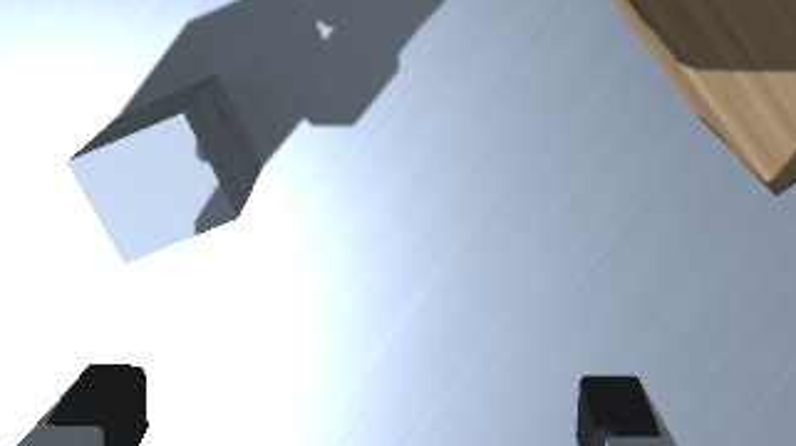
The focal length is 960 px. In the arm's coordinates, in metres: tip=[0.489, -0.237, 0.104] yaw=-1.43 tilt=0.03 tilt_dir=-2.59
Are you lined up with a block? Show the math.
Block: at (167, 169)
Spot straight below the gripper: (378, 264)
Offset right in the picture ≈ -0.037 m
Offset up in the picture ≈ 0.031 m
Picture right, in the arm's axes = (cos(yaw), sin(yaw)) = (cos(-1.43), sin(-1.43)) = (0.140, -0.990)
Picture up, in the arm's axes = (-sin(yaw), cos(yaw)) = (0.990, 0.140)
Move = offset right · picture right + offset up · picture up = -0.037 · (0.140, -0.990) + 0.031 · (0.990, 0.140) = (0.026, 0.041) m
New position = tip + move = (0.489, -0.237) + (0.026, 0.041) = (0.515, -0.196) m
Distance to move = √(0.026² + 0.041²) = 0.049 m
Lined up (within 0.02 m)? 0.049 ≥ 0.02, so no
